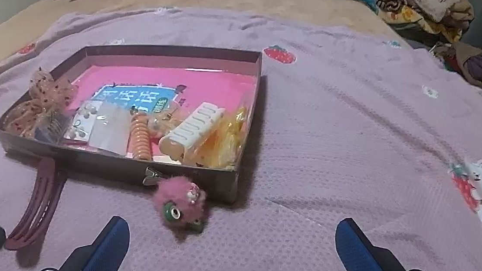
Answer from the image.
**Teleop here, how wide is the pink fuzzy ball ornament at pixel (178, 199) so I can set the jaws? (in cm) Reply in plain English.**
The width across the pink fuzzy ball ornament at pixel (178, 199) works out to 3.9 cm.

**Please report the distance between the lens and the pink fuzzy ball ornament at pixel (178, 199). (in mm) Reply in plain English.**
The pink fuzzy ball ornament at pixel (178, 199) has a depth from the camera of 184 mm.

